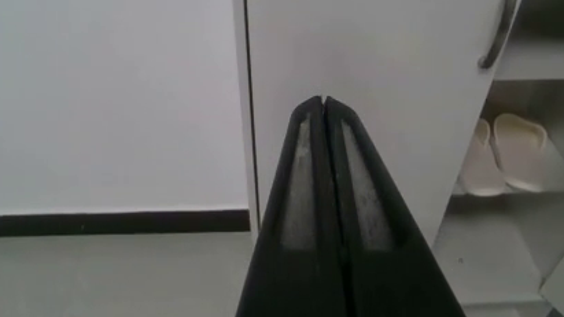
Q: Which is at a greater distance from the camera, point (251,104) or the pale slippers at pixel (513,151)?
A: the pale slippers at pixel (513,151)
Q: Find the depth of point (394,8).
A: The camera is 35.2 centimetres from point (394,8).
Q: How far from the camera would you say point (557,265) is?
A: I'd estimate 66.7 centimetres.
